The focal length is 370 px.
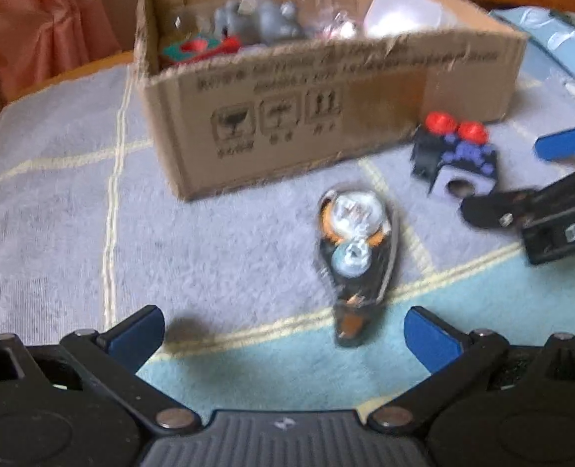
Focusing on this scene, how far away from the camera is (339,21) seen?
0.26 m

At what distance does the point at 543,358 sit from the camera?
0.07m

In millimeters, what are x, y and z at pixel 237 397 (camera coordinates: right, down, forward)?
(-20, 65, 135)

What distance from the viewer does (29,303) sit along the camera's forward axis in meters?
0.16

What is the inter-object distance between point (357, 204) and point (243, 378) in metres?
0.10

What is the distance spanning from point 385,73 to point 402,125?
43mm

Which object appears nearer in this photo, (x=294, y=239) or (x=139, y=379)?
(x=139, y=379)

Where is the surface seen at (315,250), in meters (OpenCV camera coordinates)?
(0.014, 0.008, 0.178)

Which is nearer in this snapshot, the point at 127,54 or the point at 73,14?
the point at 127,54

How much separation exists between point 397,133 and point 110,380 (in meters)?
0.20

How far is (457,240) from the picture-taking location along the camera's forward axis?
0.18 metres

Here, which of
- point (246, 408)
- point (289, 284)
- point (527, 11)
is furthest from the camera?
point (527, 11)

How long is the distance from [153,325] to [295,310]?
62mm

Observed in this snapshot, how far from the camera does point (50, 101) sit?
0.927 feet

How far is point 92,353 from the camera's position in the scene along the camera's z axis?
0.266 feet

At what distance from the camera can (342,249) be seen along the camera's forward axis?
0.17 m

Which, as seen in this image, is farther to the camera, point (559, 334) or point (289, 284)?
point (289, 284)

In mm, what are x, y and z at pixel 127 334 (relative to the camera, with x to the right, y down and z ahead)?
(-51, 32, 106)

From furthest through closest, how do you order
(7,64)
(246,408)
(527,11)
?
(527,11)
(7,64)
(246,408)

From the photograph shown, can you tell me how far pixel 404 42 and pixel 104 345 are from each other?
0.19 meters

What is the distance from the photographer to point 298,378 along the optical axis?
0.14 meters

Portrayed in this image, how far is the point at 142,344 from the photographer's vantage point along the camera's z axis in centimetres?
11.6

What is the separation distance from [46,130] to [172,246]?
18.0cm
